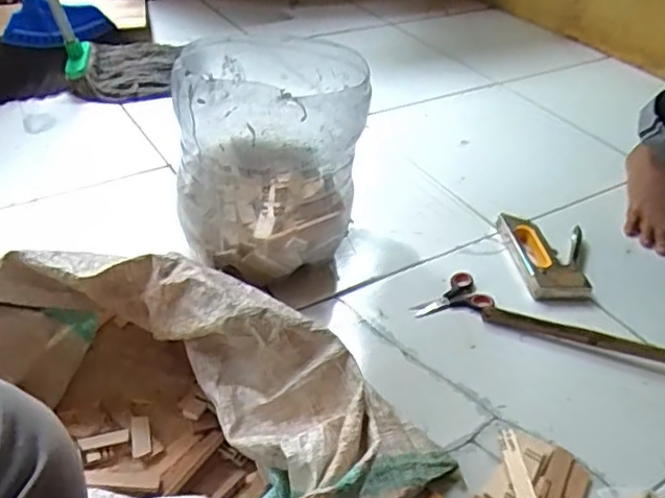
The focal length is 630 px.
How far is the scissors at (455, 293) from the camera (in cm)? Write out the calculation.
Edges: (412, 309), (494, 300)
True size across the line of sight ≈ 11.6 cm
Size in pixels = √((494 - 412)² + (309 - 300)²) = 82 px
Distance from the camera = focal length · true size / size in pixels = 630 · 11.6 / 82 = 89.1 cm
